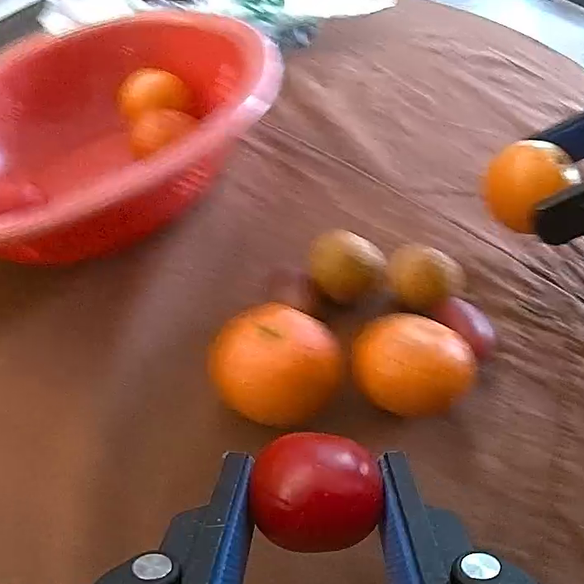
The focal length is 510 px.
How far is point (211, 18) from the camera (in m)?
0.239
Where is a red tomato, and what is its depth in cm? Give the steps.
Location: (316, 503)
Edges: (249, 492), (383, 492)
Span in pixels = 383 - 249 = 134 px
True span ≈ 2.9 cm
Distance = focal length * true span / span in pixels = 510 * 2.9 / 134 = 11.0 cm
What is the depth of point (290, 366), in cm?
15.7
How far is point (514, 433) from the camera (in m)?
0.169
